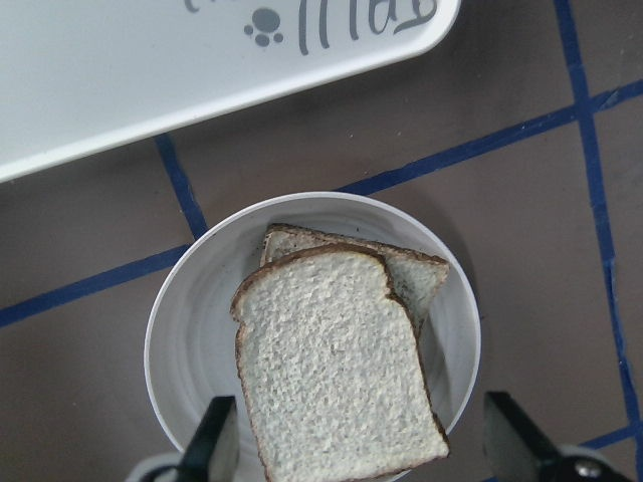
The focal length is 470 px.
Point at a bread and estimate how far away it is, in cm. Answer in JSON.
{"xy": [334, 384], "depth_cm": 25.9}
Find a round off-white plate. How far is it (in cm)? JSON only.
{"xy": [191, 367], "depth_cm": 28.7}
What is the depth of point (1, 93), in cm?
25.1
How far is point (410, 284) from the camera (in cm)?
27.4
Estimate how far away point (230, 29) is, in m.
0.256
